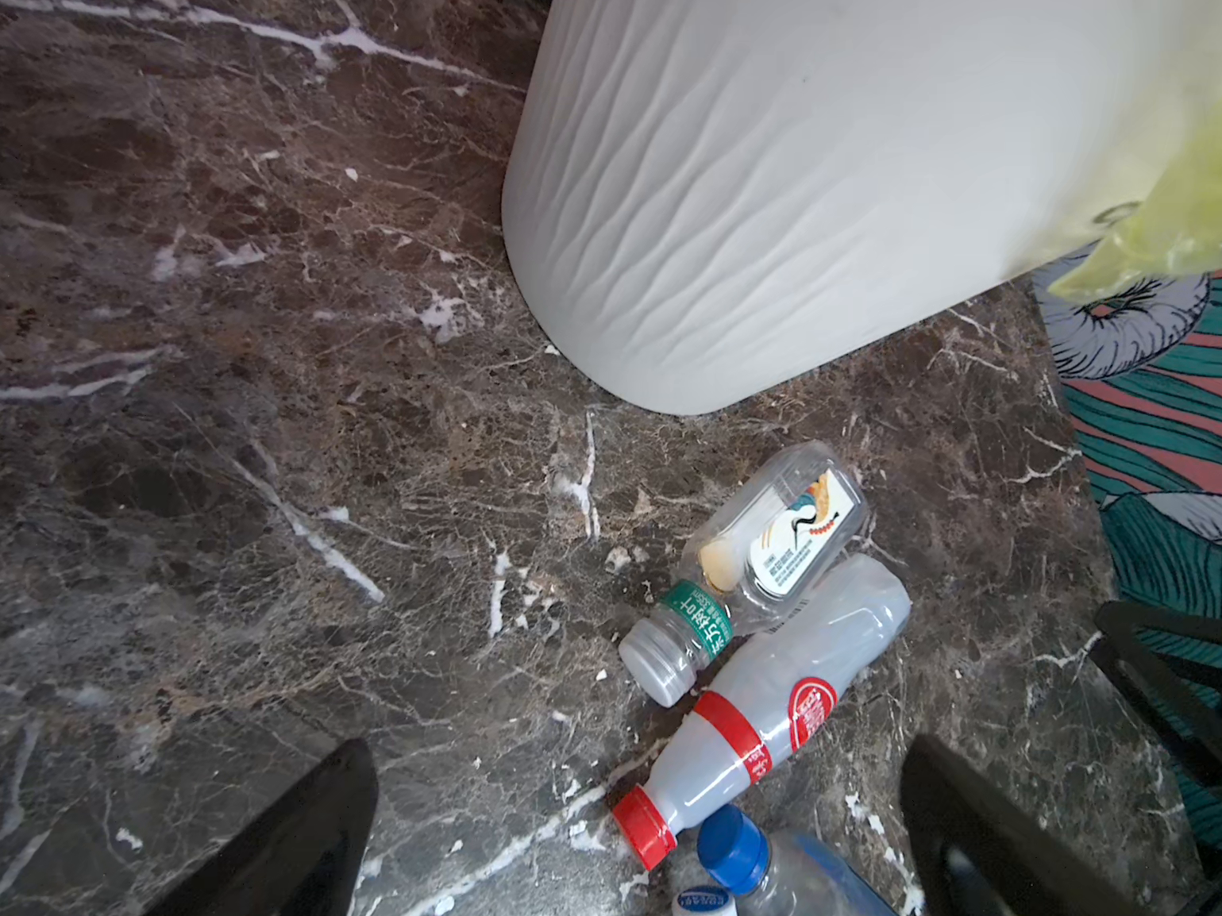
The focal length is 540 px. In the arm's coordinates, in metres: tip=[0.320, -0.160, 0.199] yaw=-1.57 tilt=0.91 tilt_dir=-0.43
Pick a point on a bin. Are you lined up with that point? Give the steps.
Bin: at (753, 205)
Spot straight below the gripper: (436, 700)
Error right in the image ≈ 0.055 m
Error up in the image ≈ 0.152 m
Image right, in the arm's axes = (cos(yaw), sin(yaw)) = (cos(-1.57), sin(-1.57)) = (0.001, -1.000)
Image up, in the arm's axes = (-sin(yaw), cos(yaw)) = (1.000, 0.001)
Move = error right × image right + error up × image up = 0.055 × (0.001, -1.000) + 0.152 × (1.000, 0.001) = (0.152, -0.055) m
Goal = tip + move = (0.320, -0.160) + (0.152, -0.055) = (0.472, -0.215) m
Length of the move = √(0.152² + (-0.055)²) = 0.162 m
Lined up (within 0.02 m)? 0.162 ≥ 0.02, so no
